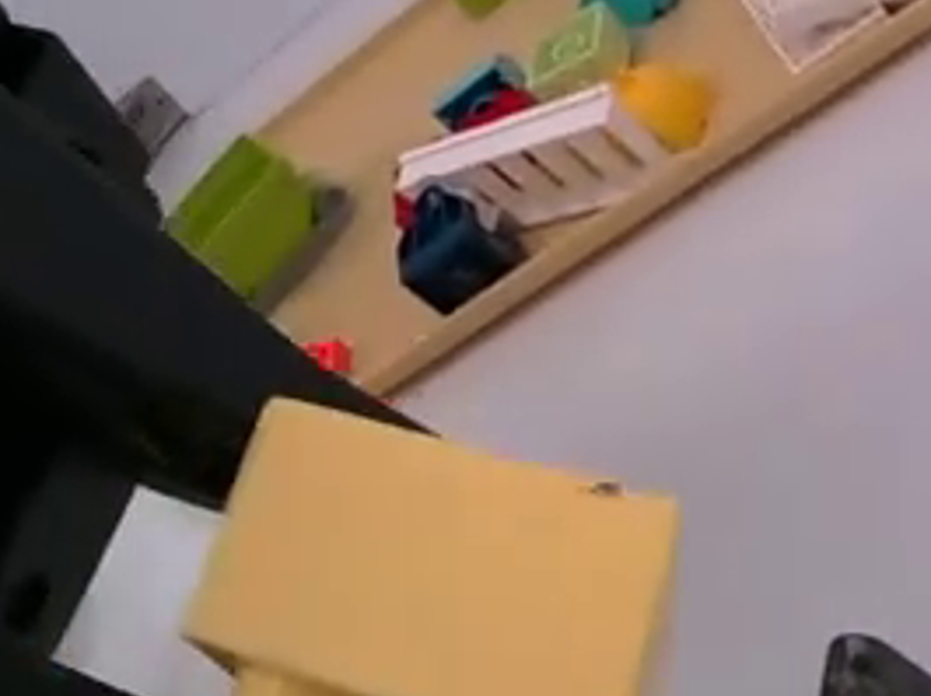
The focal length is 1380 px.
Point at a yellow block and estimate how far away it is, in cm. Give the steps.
Position in the image: (404, 589)
Edges: (213, 549), (638, 691)
Apparent span = sqrt((638 - 213)^2 + (691 - 549)^2) = 448 px
Physical span: about 3.1 cm
Depth = focal length * physical span / apparent span = 1380 * 3.1 / 448 = 9.5 cm
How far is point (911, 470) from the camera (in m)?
0.309
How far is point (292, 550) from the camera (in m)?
0.099
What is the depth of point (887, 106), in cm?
39.9
